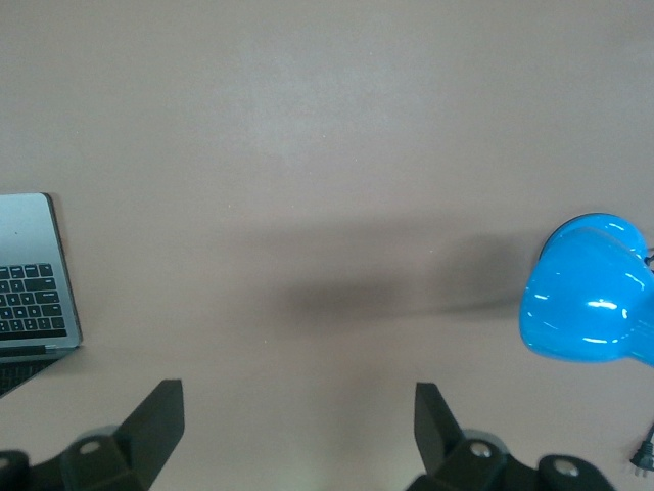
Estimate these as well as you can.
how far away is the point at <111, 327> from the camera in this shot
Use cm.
54.0cm.
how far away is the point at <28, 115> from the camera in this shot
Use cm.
47.9cm.
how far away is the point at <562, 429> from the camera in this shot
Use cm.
58.0cm.
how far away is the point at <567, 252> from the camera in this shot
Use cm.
30.8cm.
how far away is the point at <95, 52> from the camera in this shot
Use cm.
46.4cm.
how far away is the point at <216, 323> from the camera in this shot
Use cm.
54.0cm.
